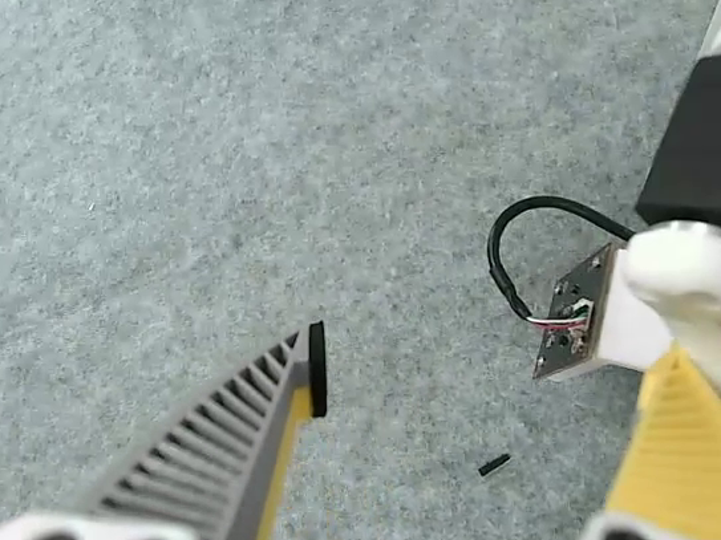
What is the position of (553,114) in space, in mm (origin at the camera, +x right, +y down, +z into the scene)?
(86, -69, 269)

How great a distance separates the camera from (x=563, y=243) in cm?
25.3

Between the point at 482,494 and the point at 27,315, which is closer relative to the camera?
the point at 482,494

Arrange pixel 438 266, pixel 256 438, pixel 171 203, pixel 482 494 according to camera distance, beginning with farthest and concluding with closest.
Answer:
pixel 171 203 → pixel 438 266 → pixel 482 494 → pixel 256 438

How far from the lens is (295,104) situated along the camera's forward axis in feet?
1.012

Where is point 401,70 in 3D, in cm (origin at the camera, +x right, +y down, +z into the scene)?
(2.0, -9.9, 29.6)

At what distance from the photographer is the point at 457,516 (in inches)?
9.35

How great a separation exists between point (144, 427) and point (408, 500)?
5.02 inches

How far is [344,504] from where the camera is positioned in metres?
0.250

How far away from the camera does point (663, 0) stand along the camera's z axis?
0.882 ft

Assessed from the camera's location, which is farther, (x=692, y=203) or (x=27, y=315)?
(x=27, y=315)

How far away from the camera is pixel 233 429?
0.318 ft

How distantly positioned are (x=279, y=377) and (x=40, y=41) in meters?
0.362

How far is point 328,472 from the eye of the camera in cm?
25.5

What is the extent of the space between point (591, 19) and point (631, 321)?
17.5 cm

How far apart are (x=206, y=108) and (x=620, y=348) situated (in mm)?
247

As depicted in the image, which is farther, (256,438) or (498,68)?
(498,68)

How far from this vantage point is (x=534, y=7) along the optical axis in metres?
0.285

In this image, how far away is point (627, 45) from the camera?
268mm

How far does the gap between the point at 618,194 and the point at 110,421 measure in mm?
251

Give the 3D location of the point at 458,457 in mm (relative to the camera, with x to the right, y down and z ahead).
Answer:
(39, 74, 243)

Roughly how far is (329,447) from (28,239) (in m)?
0.209

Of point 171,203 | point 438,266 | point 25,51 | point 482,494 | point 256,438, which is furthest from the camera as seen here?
point 25,51
